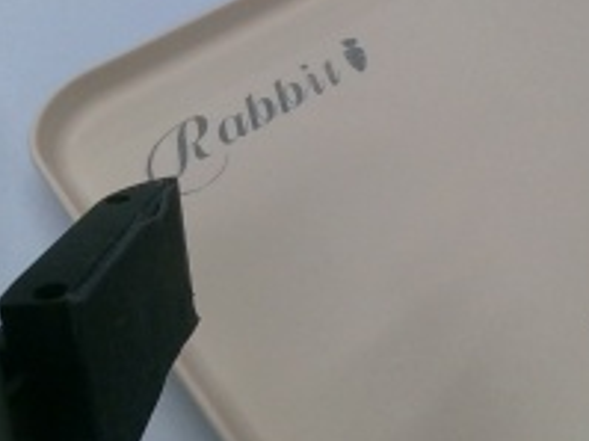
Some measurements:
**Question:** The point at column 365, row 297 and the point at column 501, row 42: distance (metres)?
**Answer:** About 0.130 m.

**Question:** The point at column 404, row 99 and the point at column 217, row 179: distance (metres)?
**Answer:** About 0.077 m.

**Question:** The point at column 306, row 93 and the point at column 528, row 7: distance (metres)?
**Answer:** About 0.105 m.

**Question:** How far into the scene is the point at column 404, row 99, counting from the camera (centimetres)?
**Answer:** About 24.4 cm from the camera.

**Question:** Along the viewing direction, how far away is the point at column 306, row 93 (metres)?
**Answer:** Maybe 0.250 m.

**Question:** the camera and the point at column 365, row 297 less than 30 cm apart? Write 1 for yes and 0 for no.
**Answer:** 1

